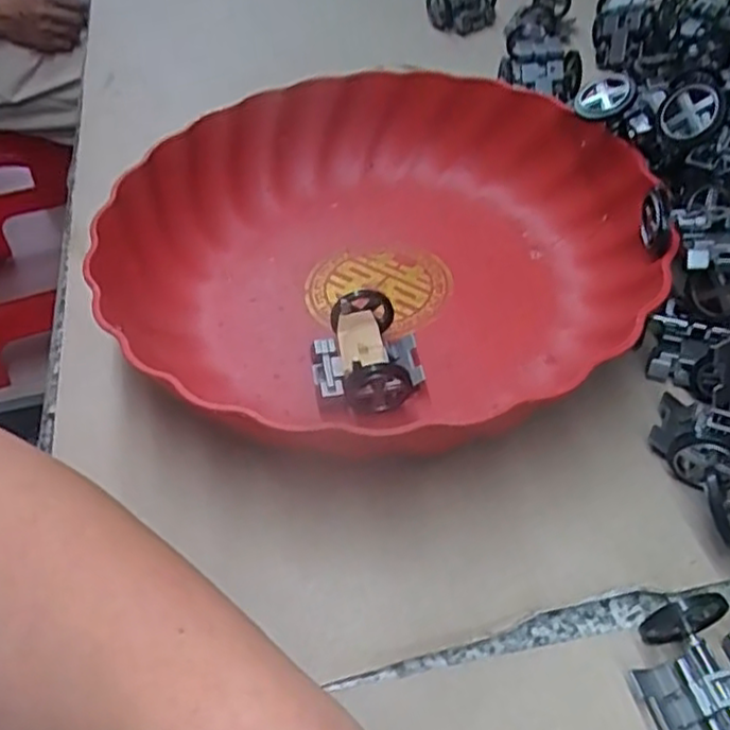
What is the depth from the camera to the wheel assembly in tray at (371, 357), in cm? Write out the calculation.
Opposite edges: (368, 289), (368, 413)
Actual span across the view ≈ 5.2 cm
Span in pixels = 413 − 289 = 124 px
Focal length ≈ 740 px
Distance = focal length × actual span / span in pixels = 740 × 5.2 / 124 = 31.0 cm
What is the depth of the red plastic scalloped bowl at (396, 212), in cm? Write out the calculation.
Opposite edges: (84, 256), (674, 253)
Actual span across the view ≈ 28.1 cm
Span in pixels = √((674 − 84)² + (256 − 253)²) = 590 px
Distance = focal length × actual span / span in pixels = 740 × 28.1 / 590 = 35.2 cm
